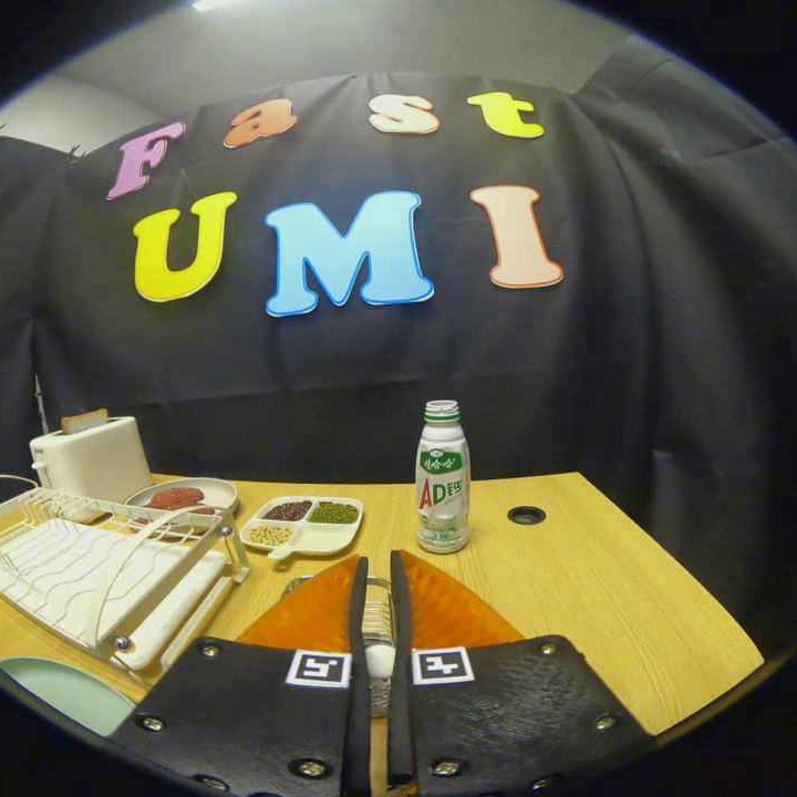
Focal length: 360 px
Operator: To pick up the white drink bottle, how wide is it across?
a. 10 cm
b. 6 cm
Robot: b. 6 cm
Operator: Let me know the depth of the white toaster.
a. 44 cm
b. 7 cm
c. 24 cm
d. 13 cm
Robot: a. 44 cm
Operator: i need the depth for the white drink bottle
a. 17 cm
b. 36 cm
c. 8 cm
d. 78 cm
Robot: b. 36 cm
